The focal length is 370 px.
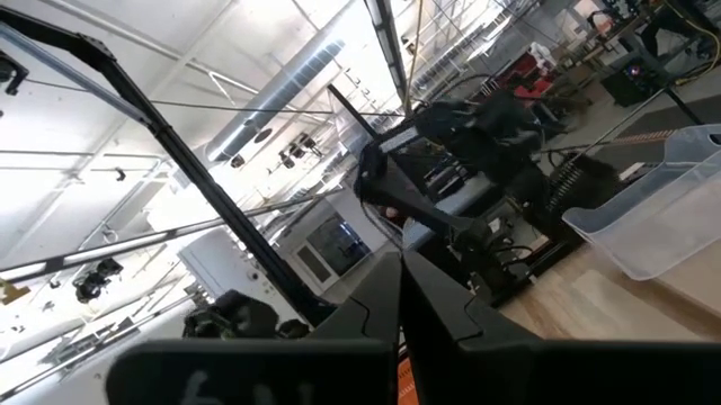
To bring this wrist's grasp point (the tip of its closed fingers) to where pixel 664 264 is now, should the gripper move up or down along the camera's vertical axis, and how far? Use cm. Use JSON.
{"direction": "down", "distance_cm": 6.2}

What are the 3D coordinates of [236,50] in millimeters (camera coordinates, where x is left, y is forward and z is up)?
(1005, 2847, 1204)

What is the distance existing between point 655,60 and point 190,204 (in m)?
4.781

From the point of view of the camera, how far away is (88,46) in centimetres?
72.7

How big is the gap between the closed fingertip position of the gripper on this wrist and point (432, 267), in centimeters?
1.9

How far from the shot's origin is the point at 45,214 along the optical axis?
2.648 m

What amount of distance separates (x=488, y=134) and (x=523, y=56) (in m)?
4.238

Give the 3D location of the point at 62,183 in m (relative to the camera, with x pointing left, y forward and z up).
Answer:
(2.172, 2.601, 0.143)

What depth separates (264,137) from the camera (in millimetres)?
3801

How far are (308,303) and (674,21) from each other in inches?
179.82

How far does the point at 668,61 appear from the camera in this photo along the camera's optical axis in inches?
140.45

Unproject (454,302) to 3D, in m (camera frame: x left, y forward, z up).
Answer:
(-0.018, 0.072, -0.019)

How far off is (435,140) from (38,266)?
2724mm

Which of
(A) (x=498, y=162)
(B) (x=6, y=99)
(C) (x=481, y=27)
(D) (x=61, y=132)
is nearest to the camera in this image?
(A) (x=498, y=162)

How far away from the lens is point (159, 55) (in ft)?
7.659

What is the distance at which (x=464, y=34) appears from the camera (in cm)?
438.4

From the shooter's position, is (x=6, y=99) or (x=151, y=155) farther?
(x=151, y=155)

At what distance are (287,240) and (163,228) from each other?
1488mm

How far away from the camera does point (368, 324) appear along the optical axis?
2.49 inches

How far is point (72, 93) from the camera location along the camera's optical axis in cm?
216.2

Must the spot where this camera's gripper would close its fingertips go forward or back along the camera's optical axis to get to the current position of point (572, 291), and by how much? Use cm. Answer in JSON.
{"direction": "forward", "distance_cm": 49.0}

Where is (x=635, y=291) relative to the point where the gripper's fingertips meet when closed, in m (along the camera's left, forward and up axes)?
(-0.358, 0.383, -0.101)

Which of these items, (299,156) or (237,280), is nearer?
(237,280)

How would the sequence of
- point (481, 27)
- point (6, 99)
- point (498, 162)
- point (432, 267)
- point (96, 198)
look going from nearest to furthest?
1. point (432, 267)
2. point (498, 162)
3. point (6, 99)
4. point (96, 198)
5. point (481, 27)

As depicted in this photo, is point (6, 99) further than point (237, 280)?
No

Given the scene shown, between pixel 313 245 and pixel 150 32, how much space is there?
9.531 feet

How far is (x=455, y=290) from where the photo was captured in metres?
0.078
